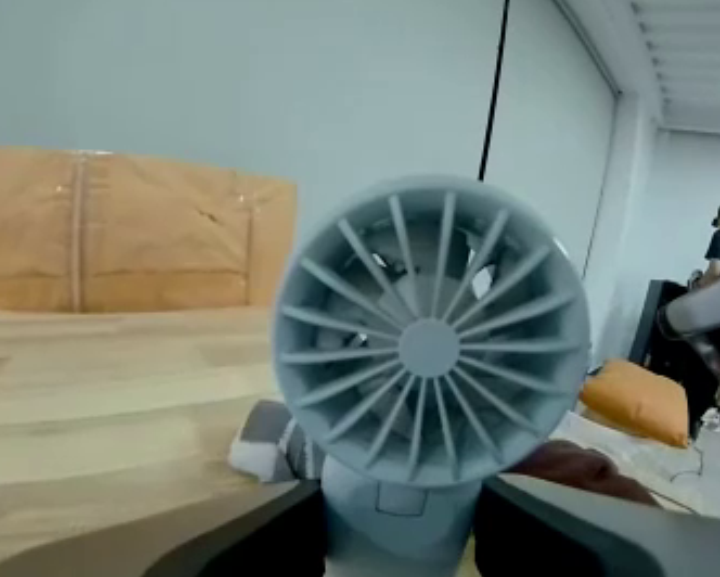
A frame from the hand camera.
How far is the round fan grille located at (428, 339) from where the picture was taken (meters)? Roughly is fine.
Estimated at 0.07 meters.
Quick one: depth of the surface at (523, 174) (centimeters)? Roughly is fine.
That's 155 centimeters.
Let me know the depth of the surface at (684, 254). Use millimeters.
I'd estimate 2346 millimeters.
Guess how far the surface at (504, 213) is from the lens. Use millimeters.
It's roughly 62 millimeters from the lens.
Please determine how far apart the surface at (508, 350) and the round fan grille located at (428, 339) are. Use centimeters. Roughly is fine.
Estimated: 2 centimeters.
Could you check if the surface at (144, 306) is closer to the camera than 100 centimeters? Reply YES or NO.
YES.
